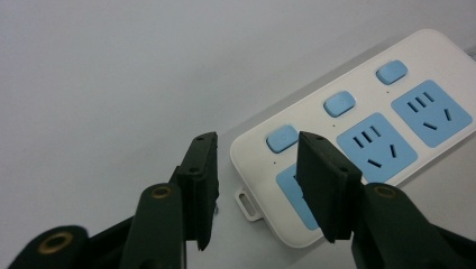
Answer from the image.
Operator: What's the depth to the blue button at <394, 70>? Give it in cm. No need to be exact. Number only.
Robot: 15
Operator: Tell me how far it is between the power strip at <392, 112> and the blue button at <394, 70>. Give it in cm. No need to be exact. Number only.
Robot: 3
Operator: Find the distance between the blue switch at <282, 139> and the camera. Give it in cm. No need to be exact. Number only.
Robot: 14
